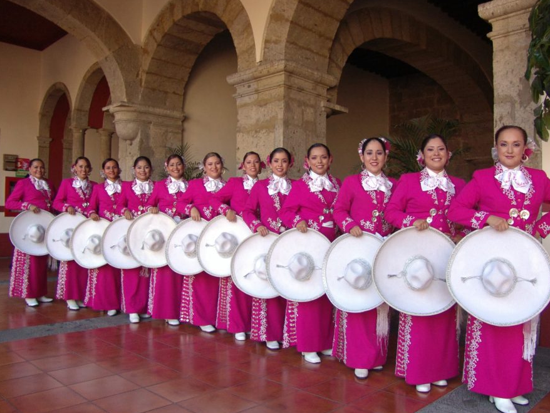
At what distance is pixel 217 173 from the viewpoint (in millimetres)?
4598

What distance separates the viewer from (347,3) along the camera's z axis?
576 centimetres

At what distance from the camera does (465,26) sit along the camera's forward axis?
8.71 metres

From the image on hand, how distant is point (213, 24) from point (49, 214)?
365cm

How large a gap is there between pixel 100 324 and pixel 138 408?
2.19 m

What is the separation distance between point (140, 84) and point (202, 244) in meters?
4.45

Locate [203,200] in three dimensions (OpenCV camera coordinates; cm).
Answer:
(-67, -5, 455)

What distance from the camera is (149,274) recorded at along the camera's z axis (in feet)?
16.5

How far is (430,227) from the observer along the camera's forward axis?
2889 millimetres

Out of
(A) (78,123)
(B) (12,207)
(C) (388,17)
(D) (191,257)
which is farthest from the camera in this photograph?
(A) (78,123)

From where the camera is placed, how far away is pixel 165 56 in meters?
7.69

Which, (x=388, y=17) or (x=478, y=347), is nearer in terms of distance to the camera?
(x=478, y=347)

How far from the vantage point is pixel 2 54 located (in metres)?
11.1

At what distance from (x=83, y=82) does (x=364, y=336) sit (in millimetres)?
9148

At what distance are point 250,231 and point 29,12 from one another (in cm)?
808

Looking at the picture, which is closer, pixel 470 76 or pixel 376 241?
pixel 376 241

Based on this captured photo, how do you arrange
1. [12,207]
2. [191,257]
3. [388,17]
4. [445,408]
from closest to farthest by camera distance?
1. [445,408]
2. [191,257]
3. [12,207]
4. [388,17]

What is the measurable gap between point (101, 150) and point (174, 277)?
24.1 feet

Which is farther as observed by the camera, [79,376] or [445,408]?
[79,376]

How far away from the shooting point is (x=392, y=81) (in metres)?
11.4

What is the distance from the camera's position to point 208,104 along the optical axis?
27.5ft

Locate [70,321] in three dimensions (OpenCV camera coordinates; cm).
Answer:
(-202, 114, 481)

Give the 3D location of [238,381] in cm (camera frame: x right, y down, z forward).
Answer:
(-23, 113, 313)
